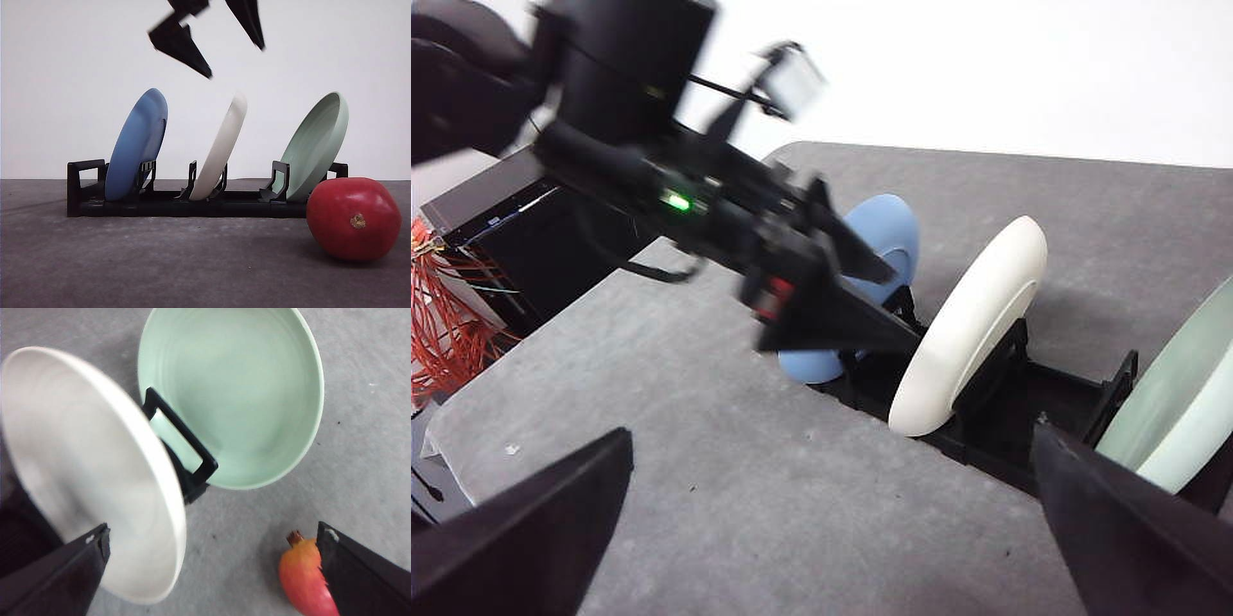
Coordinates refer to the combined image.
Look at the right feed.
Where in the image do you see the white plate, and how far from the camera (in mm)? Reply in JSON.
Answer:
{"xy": [969, 328], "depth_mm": 375}

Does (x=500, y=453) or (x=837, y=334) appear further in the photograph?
(x=500, y=453)

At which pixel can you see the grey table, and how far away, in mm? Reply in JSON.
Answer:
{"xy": [708, 451], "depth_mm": 596}

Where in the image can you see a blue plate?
(878, 237)

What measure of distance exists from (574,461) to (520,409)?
74.6 cm

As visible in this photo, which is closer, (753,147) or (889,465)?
(889,465)

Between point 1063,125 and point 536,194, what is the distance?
1.412 m

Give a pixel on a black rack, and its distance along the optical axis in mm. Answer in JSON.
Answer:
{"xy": [1016, 410], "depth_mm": 506}

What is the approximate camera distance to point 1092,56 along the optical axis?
27.01 inches

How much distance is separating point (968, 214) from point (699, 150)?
0.515 metres

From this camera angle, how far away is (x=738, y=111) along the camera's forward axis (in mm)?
318

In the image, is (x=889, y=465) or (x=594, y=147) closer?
(x=594, y=147)

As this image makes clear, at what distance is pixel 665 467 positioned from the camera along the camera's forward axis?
23.50 inches

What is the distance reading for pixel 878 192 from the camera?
88.8 centimetres

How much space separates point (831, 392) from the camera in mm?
594

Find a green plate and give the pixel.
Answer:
[1182, 399]

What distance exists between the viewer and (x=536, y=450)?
683 mm

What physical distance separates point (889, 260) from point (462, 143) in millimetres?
331

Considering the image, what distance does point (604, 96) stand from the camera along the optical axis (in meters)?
0.289

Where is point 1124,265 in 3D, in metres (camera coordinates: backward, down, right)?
(-0.608, -0.043, 0.303)

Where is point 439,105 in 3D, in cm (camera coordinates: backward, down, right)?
(-27.1, -9.4, -18.3)

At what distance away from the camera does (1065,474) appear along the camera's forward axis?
10.6 centimetres
